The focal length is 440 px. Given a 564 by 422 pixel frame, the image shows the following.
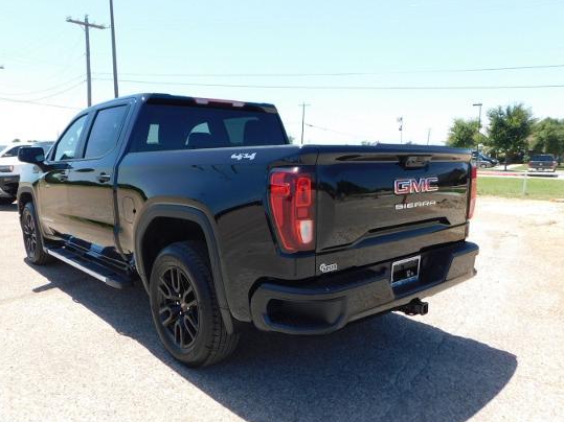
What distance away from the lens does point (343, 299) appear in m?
2.25

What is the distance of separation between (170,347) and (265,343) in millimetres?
762

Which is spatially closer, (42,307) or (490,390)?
(490,390)

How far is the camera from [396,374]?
2976mm

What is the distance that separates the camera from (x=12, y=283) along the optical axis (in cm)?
495

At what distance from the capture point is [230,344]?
2778 millimetres

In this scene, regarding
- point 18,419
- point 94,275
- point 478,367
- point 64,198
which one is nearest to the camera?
point 18,419

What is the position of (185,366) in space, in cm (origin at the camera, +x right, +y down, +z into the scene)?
(-67, 108, 299)

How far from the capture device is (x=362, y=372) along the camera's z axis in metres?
3.00

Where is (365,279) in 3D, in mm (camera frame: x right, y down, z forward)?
(456, 375, 2400)

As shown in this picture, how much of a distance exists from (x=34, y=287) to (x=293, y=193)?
3.99 m

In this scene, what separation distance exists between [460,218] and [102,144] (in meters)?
3.13

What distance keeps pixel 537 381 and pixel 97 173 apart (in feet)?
12.1

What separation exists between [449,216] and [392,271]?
29.5 inches

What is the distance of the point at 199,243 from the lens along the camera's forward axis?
290 centimetres

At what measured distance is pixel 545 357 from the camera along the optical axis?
3.28 metres

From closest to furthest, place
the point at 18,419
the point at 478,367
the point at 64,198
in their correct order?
the point at 18,419 < the point at 478,367 < the point at 64,198

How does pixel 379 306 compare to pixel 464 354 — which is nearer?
pixel 379 306

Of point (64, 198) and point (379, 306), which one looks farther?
point (64, 198)

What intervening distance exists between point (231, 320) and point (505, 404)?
5.59 feet

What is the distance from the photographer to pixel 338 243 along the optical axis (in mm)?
2340

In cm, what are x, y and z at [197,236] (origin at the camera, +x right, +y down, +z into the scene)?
(-60, 18, 305)

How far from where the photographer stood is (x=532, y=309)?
432cm
